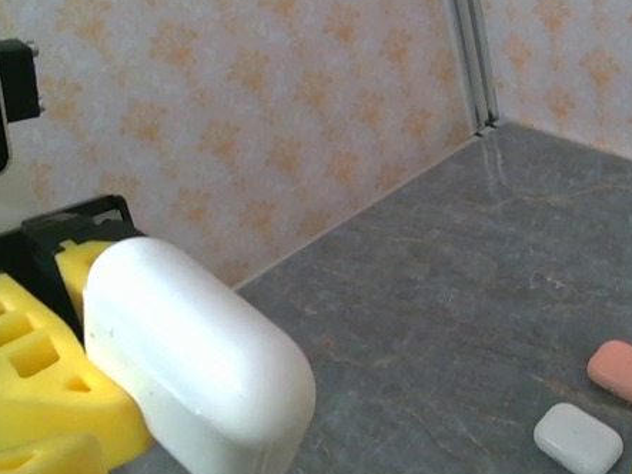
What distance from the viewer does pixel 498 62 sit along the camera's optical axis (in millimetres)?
824

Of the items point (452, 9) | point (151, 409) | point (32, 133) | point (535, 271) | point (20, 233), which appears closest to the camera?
point (151, 409)

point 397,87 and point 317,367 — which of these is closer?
point 317,367

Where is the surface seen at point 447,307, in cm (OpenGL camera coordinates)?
(13.7, -7.4, -57.0)

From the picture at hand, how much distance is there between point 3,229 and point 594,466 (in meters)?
0.388

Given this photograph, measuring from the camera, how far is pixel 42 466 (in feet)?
0.264

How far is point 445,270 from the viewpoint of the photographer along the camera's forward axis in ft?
2.026

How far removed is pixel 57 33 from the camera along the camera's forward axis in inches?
24.03

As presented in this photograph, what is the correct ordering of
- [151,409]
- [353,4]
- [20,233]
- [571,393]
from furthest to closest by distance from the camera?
[353,4] > [571,393] > [20,233] > [151,409]

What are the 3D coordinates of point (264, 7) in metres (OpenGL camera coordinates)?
(-0.061, 0.279, -0.694)

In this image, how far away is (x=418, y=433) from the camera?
46.8 cm

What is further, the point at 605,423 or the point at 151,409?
the point at 605,423

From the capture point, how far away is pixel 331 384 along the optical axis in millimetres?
545

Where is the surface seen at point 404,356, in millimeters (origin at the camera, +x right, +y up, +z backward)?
(87, -117, -540)

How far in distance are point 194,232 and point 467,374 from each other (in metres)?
0.422

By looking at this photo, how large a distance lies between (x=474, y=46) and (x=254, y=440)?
82.3 centimetres

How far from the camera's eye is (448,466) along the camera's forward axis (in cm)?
43.4

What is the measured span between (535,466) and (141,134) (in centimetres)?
55.3

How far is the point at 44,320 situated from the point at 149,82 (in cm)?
57.4

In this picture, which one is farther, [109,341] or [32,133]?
[32,133]

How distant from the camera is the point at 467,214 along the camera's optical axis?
0.683 metres

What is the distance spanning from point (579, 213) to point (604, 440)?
303 millimetres

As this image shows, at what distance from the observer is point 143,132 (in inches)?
27.04
